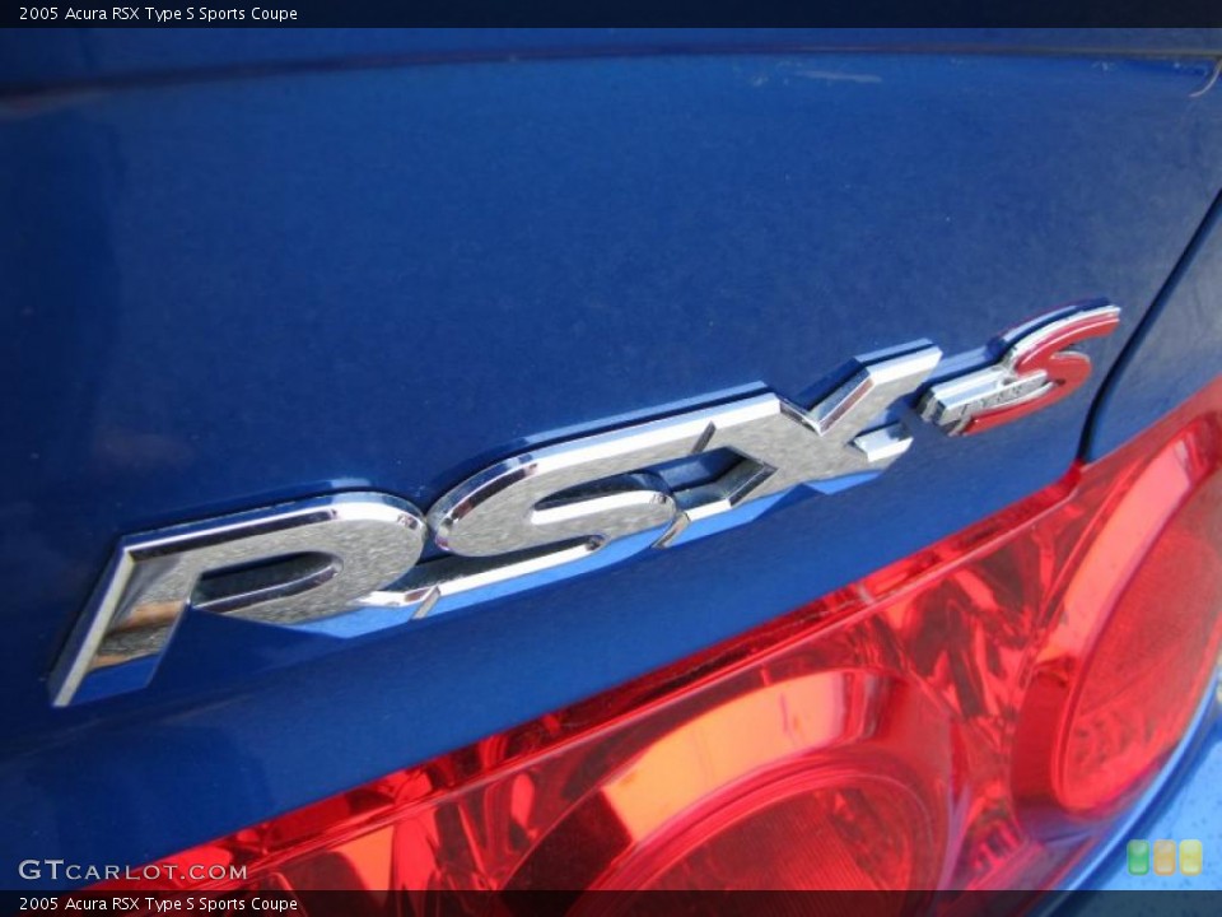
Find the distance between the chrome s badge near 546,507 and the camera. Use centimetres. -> 30.1
